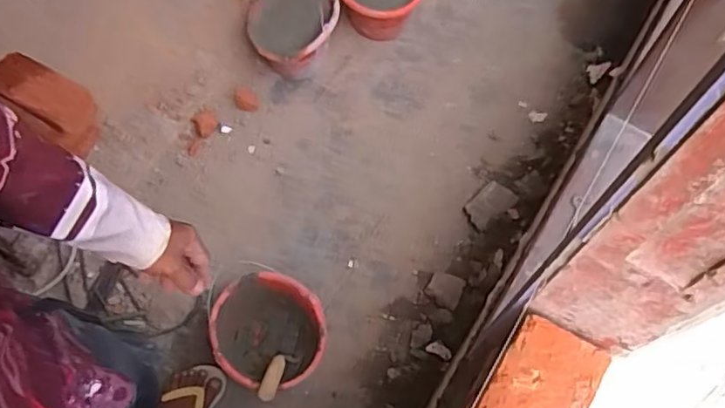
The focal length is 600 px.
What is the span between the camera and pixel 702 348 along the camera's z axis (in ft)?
7.540

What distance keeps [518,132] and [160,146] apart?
986 mm

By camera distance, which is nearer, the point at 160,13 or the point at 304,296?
the point at 304,296

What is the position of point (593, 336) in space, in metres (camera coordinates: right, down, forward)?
(0.255, 0.147, 0.658)

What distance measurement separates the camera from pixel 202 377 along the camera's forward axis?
136.6 cm

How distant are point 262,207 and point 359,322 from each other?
0.403 m

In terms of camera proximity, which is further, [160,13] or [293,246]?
[160,13]

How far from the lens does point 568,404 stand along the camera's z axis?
62.1 cm

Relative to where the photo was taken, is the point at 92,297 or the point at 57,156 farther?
the point at 92,297

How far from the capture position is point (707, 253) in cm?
45.2

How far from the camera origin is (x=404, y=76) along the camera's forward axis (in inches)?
70.30

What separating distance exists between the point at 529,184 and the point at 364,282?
0.513 m

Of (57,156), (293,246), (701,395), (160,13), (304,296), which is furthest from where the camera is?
(701,395)

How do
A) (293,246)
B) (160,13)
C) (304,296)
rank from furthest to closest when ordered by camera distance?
1. (160,13)
2. (293,246)
3. (304,296)

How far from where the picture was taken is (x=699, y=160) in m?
0.376

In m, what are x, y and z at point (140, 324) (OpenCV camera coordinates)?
(-0.526, 0.288, 1.407)

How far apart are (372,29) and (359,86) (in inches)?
8.06

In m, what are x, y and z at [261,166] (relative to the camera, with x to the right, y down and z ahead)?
(-0.277, -0.099, 1.660)

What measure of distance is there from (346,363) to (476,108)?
82.8cm

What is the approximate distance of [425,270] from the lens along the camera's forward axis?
4.981 ft

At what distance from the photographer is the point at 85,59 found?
1.837 m

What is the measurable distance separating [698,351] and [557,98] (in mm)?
1252

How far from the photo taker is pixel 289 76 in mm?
1782
